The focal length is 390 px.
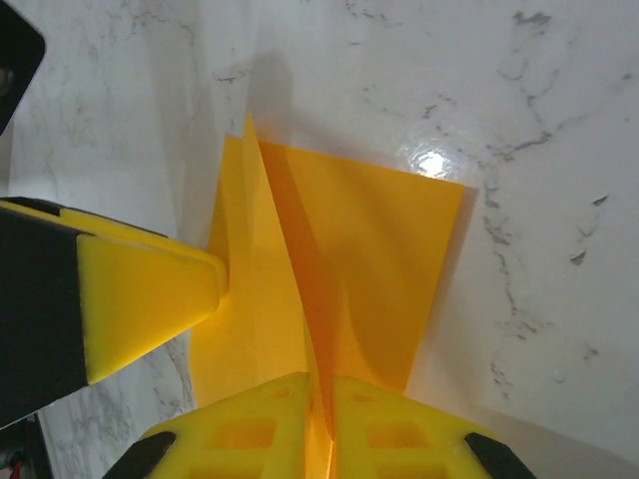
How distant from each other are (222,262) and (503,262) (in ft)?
0.319

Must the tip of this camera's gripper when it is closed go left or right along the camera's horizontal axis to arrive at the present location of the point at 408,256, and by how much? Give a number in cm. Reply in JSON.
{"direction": "right", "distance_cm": 2.0}

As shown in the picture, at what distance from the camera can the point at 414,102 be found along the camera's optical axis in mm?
90

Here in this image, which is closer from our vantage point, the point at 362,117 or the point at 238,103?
the point at 362,117

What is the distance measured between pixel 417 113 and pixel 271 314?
74 mm

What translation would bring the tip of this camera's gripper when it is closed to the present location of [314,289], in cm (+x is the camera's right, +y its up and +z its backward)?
(-0.2, 2.3, -1.8)

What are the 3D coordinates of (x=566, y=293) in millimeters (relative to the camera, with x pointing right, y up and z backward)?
(44, -9, -69)

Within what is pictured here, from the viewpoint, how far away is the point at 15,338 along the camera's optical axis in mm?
86

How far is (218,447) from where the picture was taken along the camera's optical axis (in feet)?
0.207

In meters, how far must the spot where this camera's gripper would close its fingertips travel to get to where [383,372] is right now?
0.016

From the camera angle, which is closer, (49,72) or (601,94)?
(601,94)

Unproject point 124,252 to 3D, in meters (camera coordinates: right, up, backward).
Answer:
(-0.048, -0.002, -0.096)

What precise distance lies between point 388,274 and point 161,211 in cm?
13.1

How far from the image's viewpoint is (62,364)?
88mm

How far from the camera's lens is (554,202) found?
0.071m

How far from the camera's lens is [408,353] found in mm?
91

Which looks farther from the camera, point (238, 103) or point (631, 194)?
point (238, 103)

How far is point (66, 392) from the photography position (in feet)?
0.292

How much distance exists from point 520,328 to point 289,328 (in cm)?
6.6

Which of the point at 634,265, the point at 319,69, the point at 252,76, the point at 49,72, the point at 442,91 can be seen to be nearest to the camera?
the point at 634,265

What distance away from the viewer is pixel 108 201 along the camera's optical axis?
0.237 metres

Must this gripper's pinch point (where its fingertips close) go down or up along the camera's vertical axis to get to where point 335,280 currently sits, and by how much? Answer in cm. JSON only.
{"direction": "up", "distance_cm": 2.6}

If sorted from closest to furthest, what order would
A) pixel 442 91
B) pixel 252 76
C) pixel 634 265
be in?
pixel 634 265
pixel 442 91
pixel 252 76

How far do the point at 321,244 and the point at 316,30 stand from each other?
62mm

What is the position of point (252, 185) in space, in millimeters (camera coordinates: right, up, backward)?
(-22, 19, -131)

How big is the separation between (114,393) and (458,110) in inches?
9.58

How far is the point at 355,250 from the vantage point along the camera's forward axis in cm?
10.1
